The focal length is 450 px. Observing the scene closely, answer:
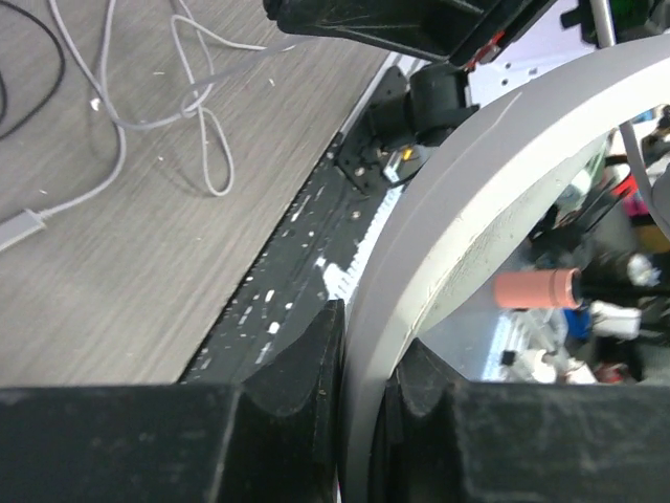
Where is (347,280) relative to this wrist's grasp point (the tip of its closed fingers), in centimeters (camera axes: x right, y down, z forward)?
(0.7, 1.6, 40.3)

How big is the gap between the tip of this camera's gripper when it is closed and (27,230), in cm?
29.8

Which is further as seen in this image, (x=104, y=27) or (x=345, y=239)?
(x=345, y=239)

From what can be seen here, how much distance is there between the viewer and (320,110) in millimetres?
548

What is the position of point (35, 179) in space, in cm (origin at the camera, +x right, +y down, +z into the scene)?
(-22.0, -5.3, 34.7)

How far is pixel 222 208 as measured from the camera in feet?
1.474

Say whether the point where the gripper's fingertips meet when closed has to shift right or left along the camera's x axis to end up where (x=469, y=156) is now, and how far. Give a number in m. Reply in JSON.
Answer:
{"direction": "right", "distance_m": 0.018}

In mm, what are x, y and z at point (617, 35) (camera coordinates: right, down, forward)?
(162, -124, 247)

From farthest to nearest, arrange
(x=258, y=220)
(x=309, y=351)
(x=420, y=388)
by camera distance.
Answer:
(x=258, y=220) → (x=309, y=351) → (x=420, y=388)

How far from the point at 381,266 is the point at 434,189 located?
20mm

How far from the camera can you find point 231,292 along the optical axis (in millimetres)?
451

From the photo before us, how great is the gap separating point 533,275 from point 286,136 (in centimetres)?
47.7

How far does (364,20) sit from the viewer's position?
149 mm

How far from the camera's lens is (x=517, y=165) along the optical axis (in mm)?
78

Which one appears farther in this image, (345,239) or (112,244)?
(345,239)

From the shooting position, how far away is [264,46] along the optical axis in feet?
1.626

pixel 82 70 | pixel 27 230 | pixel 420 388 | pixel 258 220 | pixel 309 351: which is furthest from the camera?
pixel 258 220

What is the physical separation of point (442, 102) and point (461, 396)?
0.505 metres

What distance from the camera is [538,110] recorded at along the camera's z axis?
0.083 m

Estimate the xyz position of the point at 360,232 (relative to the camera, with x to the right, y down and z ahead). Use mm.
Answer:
(33, -24, 571)

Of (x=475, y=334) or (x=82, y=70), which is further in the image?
(x=475, y=334)

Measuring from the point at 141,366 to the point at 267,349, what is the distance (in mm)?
124

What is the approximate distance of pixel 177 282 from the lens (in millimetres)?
414

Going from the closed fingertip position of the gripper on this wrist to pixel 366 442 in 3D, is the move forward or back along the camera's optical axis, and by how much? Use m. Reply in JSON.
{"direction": "back", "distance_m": 0.057}

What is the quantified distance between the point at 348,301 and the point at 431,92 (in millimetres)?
258

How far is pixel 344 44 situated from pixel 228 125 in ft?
0.729

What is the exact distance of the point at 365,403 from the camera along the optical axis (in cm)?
9.0
